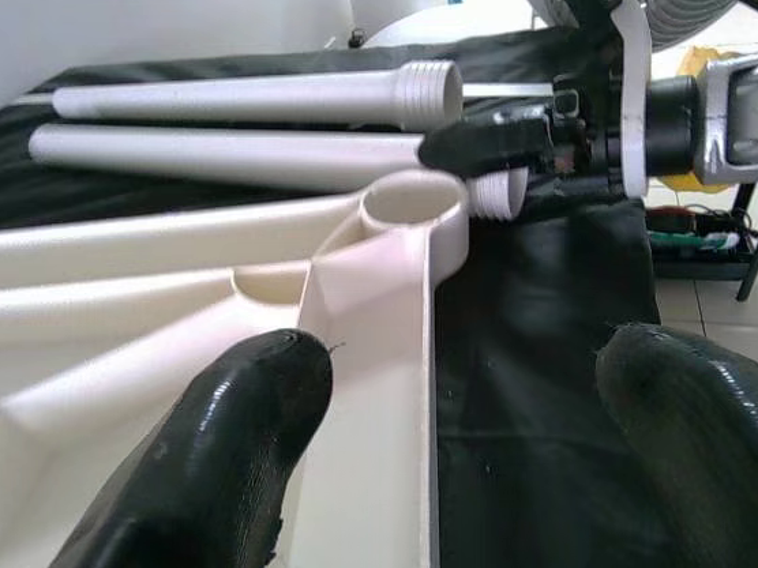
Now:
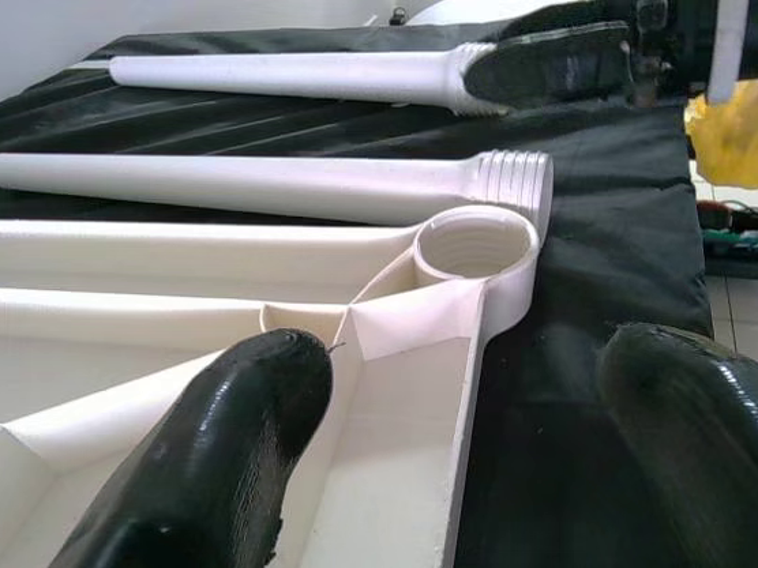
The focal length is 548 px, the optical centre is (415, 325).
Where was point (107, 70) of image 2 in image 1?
[50, 103]
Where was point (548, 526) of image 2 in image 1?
[516, 562]
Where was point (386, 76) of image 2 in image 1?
[335, 97]
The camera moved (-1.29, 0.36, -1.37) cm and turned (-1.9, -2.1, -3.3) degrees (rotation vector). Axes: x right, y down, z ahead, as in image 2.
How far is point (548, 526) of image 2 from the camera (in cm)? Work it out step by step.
Match in image 1: (516, 562)
Lens distortion: small
Without the rotation = (516, 562) rotated by (1.9, 2.1, 3.3) degrees = (522, 548)
Shift in x = 522 - 548 = -26 px
Pixels from centre = 522 - 415 = 107 px
Depth = (focal length × move right - pixels from centre × move ahead) / shift = (548 × (-1.29) - 107 × (-1.37)) / (-26) = (-706.92 - (-146.59)) / (-26) = -560.33 / (-26) = 21.6 cm
